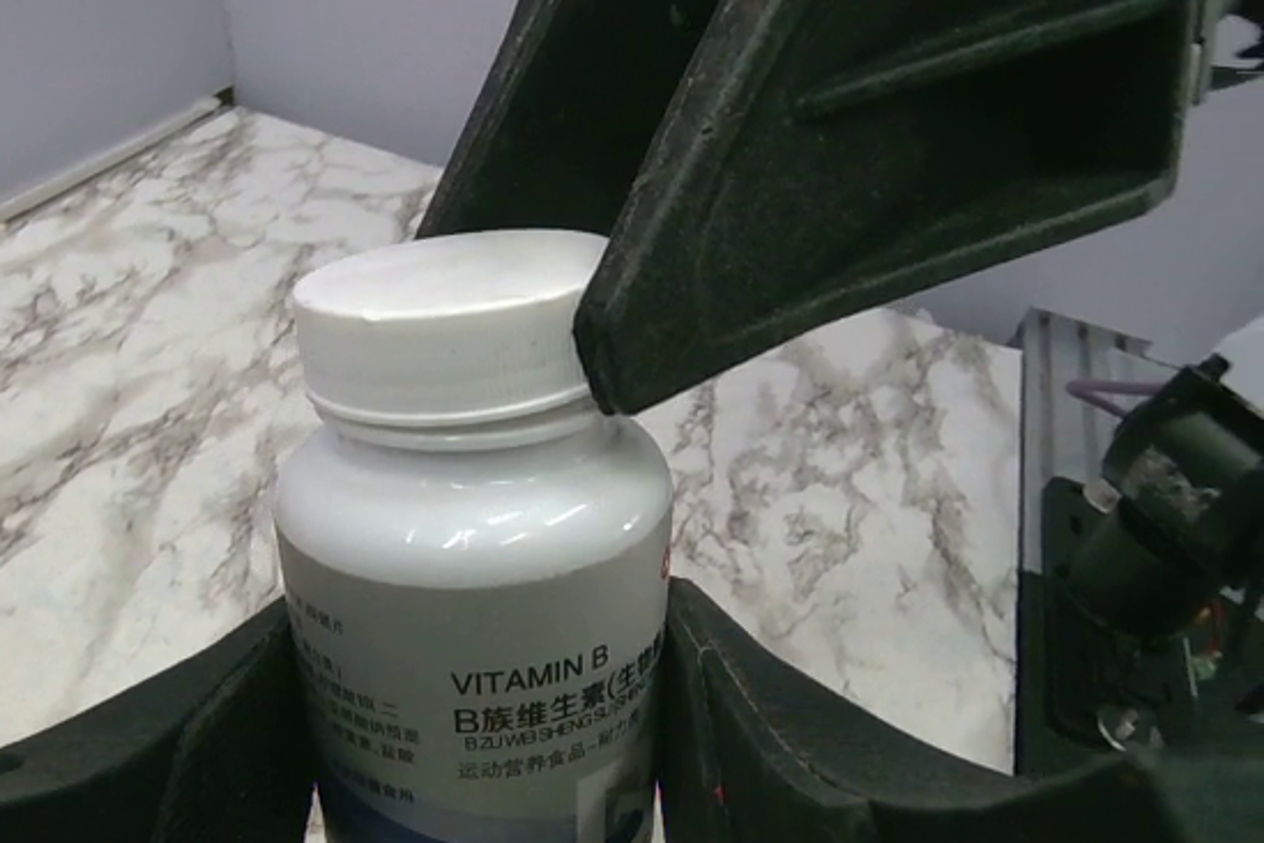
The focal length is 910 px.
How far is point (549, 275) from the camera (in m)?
0.10
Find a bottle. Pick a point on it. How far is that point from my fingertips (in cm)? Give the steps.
Where the fingertips would meet: pixel (491, 599), depth ≈ 14.9 cm
Bottle: pixel (470, 547), depth ≈ 9.4 cm
Forward = object depth − fingertip depth = 9.4 − 14.9 = -5.5 cm
Right of the fingertips ≈ 0.0 cm
Down from the fingertips ≈ -1.2 cm
Total distance = √(forward² + right² + down²) = √((-5.5)² + 0.0² + (-1.2)²) = 5.6 cm
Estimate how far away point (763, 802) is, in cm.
7.9
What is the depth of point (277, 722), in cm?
11.1
